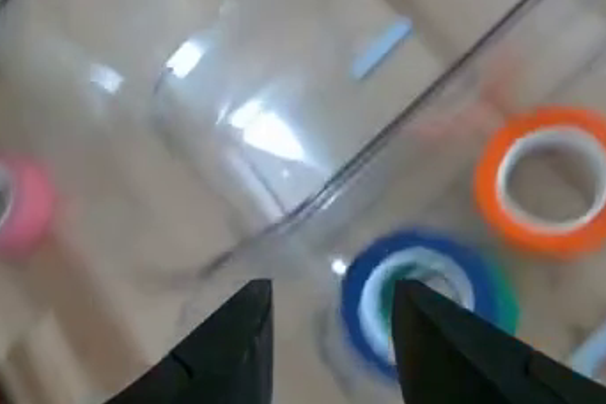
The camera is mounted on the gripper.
[request] If I drag the orange tape roll near (555, 128) straight toward the blue roll near (419, 254), which way does it move in the image, left or right?
[reply] Left.
[request] If some code reports x(the orange tape roll near (555, 128)) < x(the blue roll near (419, 254)) for this photo, which way across the image, left or right, does its x-axis run?
[reply] Left.
